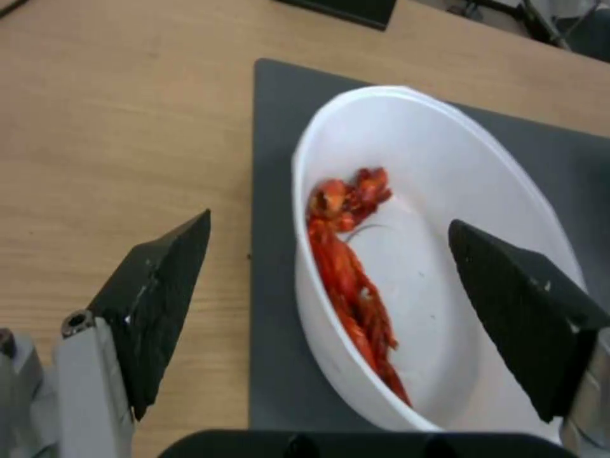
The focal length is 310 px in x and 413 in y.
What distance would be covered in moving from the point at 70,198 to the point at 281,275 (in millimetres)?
197

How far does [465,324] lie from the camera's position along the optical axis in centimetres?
30.8

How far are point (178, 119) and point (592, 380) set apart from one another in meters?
0.364

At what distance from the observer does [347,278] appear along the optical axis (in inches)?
10.20

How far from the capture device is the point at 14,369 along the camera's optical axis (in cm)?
7.2

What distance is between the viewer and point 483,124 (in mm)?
489

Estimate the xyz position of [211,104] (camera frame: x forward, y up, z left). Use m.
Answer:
(0.367, 0.112, 0.111)

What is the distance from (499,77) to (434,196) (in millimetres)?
393

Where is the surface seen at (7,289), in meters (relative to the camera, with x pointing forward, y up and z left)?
(0.233, -0.034, 0.227)

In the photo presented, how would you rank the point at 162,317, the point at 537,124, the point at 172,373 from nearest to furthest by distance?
the point at 162,317
the point at 172,373
the point at 537,124

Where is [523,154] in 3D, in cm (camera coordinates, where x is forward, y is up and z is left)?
(48.4, 8.9, -34.7)

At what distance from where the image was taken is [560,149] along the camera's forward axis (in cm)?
52.0

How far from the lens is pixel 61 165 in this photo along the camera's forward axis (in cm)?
28.7

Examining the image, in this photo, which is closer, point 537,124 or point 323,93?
point 323,93

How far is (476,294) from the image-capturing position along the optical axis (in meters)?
0.107

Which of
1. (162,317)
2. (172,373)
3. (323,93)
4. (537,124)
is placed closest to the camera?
(162,317)

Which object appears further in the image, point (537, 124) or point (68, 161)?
point (537, 124)

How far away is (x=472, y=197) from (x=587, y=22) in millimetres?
2062

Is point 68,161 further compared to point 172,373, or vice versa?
point 68,161

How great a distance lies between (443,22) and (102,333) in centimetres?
72.6

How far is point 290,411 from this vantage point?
0.244m

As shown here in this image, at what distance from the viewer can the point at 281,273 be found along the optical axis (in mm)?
293

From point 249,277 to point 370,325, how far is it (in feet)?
0.371
